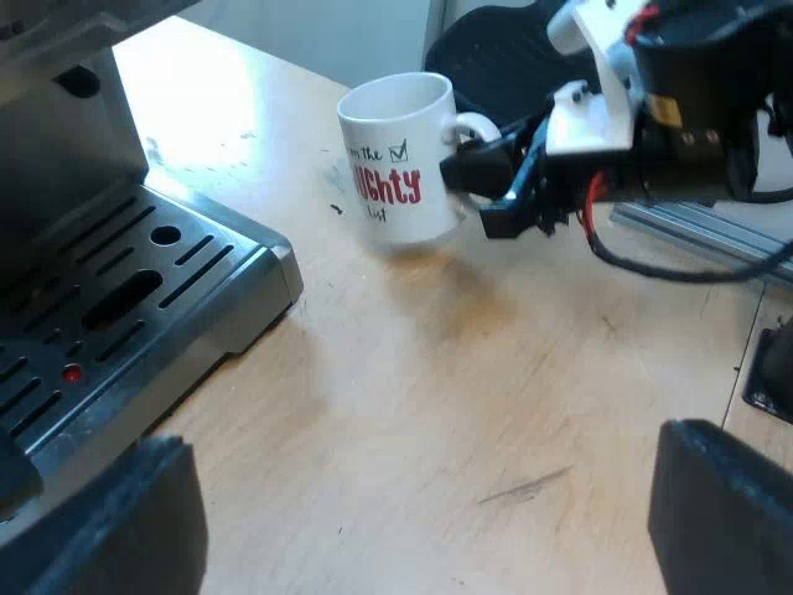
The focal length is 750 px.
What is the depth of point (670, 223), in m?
0.614
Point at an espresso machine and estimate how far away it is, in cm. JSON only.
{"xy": [63, 143], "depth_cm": 44.6}
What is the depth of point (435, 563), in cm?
41.0
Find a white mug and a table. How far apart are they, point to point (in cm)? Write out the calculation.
White mug: at (400, 155), depth ~ 48.8 cm
Table: at (433, 410), depth ~ 48.0 cm
Gap in the image plane ~ 16.6 cm
Depth gap = 48.8 - 48.0 = 0.8 cm
Total distance = sqrt(gap in the image plane**2 + depth gap**2) = sqrt(16.6**2 + 0.8**2) = 16.6 cm
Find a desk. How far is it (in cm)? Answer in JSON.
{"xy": [470, 397], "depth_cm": 49.0}
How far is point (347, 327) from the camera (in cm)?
51.8
